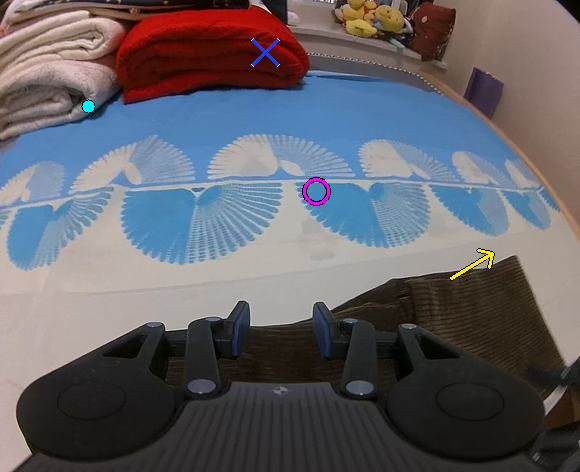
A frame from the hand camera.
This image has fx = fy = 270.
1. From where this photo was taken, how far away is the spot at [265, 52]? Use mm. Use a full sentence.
The spot at [265, 52] lies at roughly 651 mm from the camera.
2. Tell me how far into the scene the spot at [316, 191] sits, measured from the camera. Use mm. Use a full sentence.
Relative to the camera, the spot at [316, 191] sits at a depth of 485 mm.
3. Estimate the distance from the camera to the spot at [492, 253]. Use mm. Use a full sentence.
In this image, the depth of the spot at [492, 253] is roughly 440 mm.
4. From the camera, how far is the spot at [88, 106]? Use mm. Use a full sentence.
From the lens, the spot at [88, 106] is about 586 mm away.
